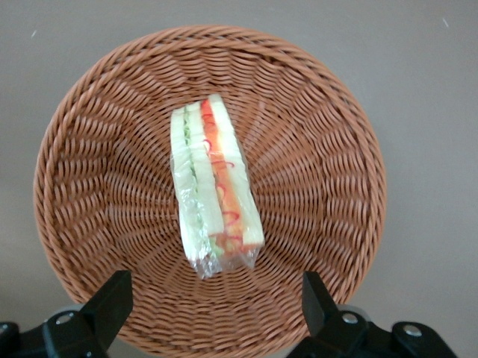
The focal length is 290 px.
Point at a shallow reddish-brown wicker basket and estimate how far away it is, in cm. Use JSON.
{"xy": [107, 206], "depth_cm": 28.6}
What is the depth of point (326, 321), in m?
0.110
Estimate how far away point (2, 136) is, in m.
0.283
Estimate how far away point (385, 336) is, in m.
0.100
